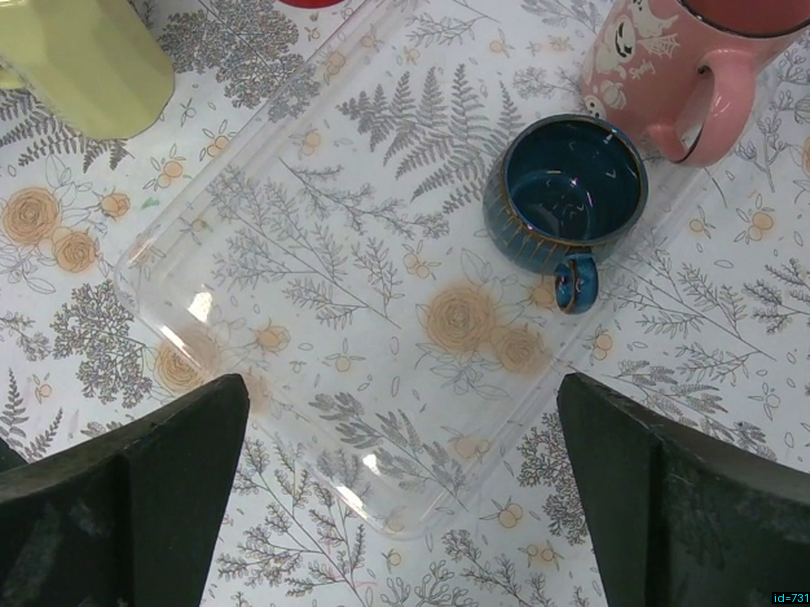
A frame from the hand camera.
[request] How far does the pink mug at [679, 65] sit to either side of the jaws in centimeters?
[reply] right 13.6 cm
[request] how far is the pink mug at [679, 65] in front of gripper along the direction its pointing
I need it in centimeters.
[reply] 18.9 cm
